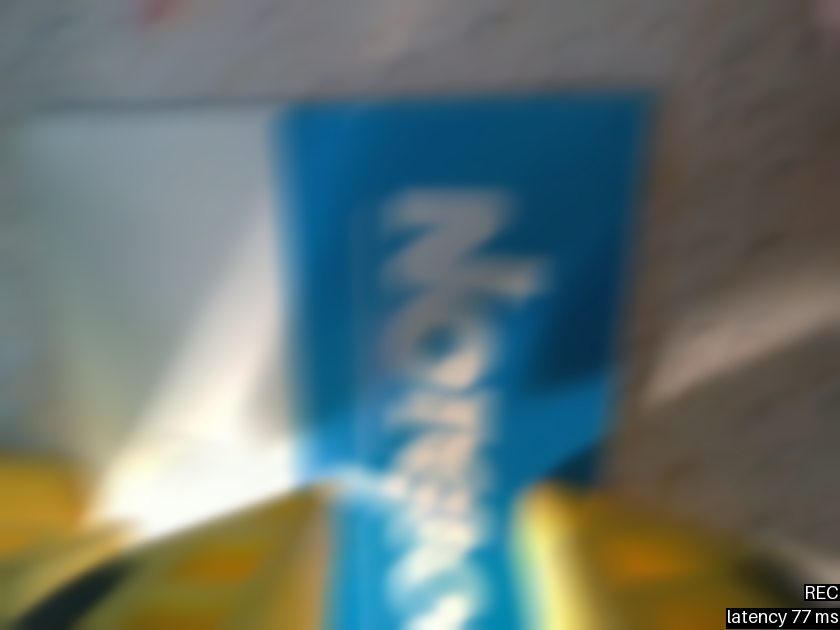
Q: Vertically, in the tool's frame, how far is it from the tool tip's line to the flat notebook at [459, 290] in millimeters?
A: 38mm up.
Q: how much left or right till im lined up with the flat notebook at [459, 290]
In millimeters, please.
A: 5mm to the right.
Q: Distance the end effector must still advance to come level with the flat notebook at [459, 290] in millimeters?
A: 12mm.
